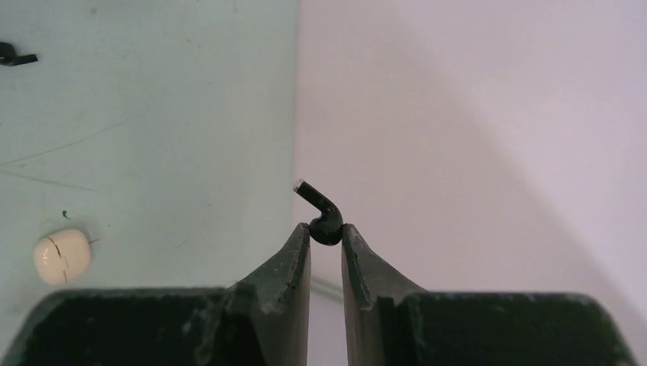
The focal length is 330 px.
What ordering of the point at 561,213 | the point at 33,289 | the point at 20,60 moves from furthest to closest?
1. the point at 561,213
2. the point at 33,289
3. the point at 20,60

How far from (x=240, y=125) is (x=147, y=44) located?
0.20 meters

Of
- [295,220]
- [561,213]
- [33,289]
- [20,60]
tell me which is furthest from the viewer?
[295,220]

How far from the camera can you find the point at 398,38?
1.839ft

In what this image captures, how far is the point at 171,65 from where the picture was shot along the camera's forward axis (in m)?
0.41

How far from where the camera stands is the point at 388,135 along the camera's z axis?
2.070 feet

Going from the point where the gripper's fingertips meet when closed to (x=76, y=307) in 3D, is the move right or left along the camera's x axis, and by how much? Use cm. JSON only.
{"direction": "left", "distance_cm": 2.5}

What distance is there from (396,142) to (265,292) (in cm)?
58.6

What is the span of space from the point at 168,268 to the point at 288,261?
463 mm

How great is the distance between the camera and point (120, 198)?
38.7 cm

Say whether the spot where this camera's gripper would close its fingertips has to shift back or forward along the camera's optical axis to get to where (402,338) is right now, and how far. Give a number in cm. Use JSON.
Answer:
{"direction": "back", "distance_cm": 11.3}

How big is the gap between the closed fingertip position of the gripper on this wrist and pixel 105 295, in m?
0.12

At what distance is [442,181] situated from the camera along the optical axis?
0.61 metres

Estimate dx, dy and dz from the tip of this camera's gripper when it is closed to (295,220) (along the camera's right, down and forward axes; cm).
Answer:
(-7.6, 7.5, 67.4)

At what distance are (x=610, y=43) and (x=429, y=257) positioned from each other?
45.2cm

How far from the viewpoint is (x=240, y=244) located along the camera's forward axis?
0.65 m

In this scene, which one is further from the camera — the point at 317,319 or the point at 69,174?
the point at 317,319

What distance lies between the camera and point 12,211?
0.966ft

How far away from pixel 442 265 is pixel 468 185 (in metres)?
0.19

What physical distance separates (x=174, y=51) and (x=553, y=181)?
1.948 ft

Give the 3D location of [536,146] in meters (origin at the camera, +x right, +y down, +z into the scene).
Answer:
(0.338, -0.059, 0.523)

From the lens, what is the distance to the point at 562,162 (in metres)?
0.52

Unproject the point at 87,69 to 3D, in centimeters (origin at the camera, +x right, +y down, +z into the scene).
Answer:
(-23.6, -11.2, 32.0)

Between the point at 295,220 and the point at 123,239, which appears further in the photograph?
the point at 295,220

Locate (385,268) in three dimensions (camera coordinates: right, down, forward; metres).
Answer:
(0.016, 0.023, 0.089)

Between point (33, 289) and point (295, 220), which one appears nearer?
point (33, 289)

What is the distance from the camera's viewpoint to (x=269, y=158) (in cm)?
66.4
